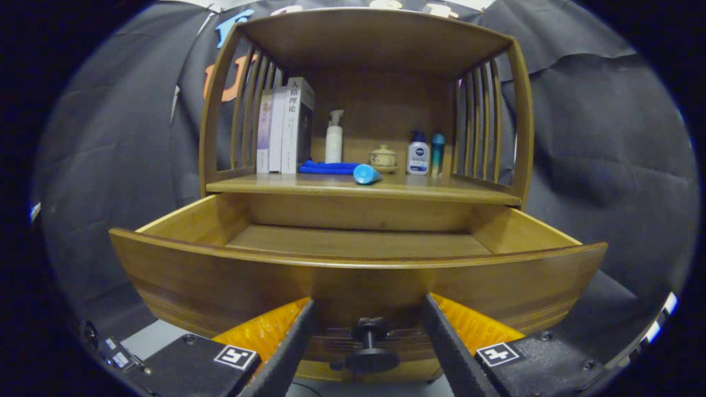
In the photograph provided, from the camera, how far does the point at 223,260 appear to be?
0.394ft

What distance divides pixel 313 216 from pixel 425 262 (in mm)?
332

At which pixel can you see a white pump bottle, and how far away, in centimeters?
(334, 137), 57.5 centimeters

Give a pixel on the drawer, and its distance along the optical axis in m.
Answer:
(355, 281), 0.121 m

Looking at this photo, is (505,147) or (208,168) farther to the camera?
(505,147)

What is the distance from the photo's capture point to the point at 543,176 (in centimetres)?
62.3

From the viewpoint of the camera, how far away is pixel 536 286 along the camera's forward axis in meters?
0.122

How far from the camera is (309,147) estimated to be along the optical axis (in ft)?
2.007

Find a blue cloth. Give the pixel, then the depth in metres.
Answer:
[327, 167], 0.500 metres

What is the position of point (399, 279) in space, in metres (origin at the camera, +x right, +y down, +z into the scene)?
(0.027, 0.054, 0.120)

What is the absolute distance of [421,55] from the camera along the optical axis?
43.6 centimetres

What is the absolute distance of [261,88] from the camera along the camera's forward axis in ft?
1.450

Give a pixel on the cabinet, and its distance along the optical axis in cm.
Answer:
[362, 95], 58.9 cm

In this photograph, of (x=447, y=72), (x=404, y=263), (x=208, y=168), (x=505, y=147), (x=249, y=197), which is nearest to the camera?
(x=404, y=263)

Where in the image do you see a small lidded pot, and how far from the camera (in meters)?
[383,158], 0.556 meters

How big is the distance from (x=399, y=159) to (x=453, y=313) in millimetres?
569

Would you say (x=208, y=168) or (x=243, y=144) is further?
(x=243, y=144)

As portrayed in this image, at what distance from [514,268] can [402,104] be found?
0.601 meters

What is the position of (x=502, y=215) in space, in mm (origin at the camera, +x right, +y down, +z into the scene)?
(255, 30, 326)

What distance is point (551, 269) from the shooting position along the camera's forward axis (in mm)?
119

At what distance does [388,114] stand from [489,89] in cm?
29.7

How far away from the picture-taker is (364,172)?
0.329 metres
